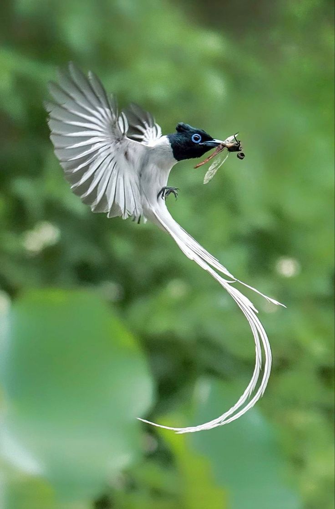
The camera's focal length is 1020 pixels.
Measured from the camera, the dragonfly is 77.8 cm away.
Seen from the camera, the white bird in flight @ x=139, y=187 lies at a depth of 73.3 cm.
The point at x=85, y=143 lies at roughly 72.9 cm from the camera.
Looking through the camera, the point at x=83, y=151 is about 73.1 cm away.
